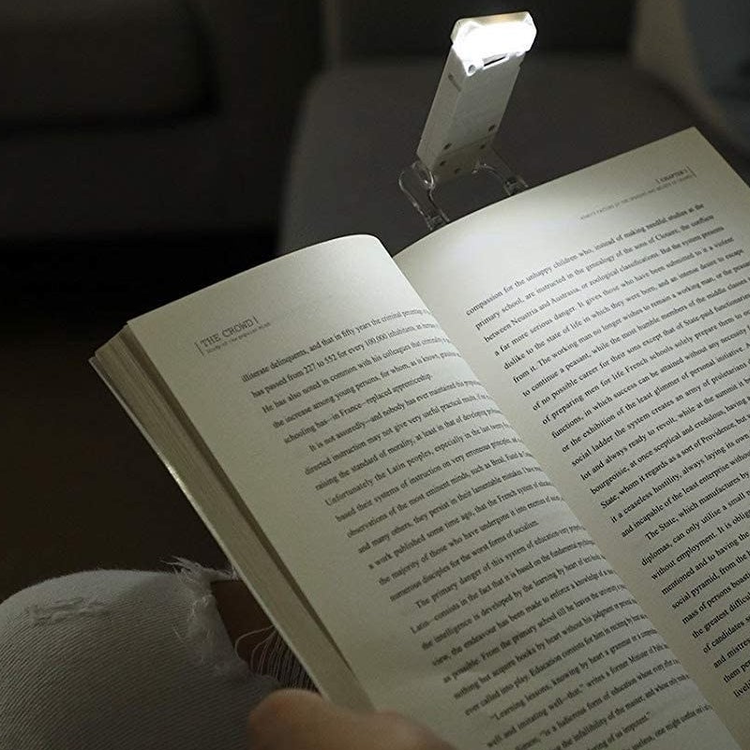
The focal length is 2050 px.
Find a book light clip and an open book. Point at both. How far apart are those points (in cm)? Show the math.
Book light clip: at (469, 110), depth ≈ 66.7 cm
Open book: at (578, 489), depth ≈ 60.6 cm
Gap across the image ≈ 12.8 cm
Depth gap = 66.7 − 60.6 = 6.1 cm
Distance = √(gap across the image² + depth gap²) = √(12.8² + 6.1²) = 14.2 cm
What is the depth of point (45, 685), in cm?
61.6
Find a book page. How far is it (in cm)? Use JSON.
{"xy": [729, 434], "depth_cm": 61.9}
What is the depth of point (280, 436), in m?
0.577
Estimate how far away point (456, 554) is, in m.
0.572
